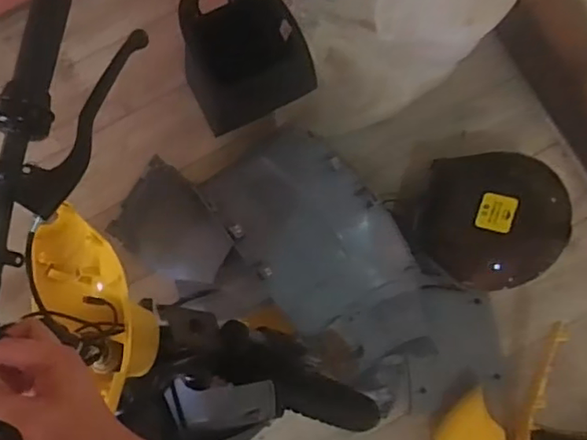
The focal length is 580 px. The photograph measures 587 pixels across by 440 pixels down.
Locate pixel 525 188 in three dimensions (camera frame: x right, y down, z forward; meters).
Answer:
(0.499, -0.066, 1.484)

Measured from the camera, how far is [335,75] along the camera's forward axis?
4.898ft

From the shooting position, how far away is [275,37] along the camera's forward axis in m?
1.252

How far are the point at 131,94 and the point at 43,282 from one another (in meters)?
0.856

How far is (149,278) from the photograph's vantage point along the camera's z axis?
53.83 inches

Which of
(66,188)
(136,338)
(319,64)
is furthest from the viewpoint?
(319,64)

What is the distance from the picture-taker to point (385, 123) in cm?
156.1

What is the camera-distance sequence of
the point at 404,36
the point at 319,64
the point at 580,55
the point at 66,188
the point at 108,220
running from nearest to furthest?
the point at 66,188
the point at 404,36
the point at 108,220
the point at 319,64
the point at 580,55

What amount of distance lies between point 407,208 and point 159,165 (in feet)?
1.966

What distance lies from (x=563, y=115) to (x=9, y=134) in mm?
1596

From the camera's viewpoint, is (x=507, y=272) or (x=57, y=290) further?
(x=507, y=272)

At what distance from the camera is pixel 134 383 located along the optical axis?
1024mm

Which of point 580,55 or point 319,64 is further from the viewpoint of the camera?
point 580,55

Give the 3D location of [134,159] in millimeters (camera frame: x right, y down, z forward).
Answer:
(-417, -158, 1472)

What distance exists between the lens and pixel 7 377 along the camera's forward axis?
408 millimetres

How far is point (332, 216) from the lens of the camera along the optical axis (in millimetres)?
1371

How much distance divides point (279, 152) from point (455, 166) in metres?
0.395

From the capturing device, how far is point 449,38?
1.082 meters

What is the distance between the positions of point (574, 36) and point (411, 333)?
83.3cm

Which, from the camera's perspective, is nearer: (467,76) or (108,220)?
(108,220)

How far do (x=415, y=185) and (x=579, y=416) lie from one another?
747 millimetres

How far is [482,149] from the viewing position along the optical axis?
1.623 metres

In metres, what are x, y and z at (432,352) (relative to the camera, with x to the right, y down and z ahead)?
(0.315, 0.322, 1.504)
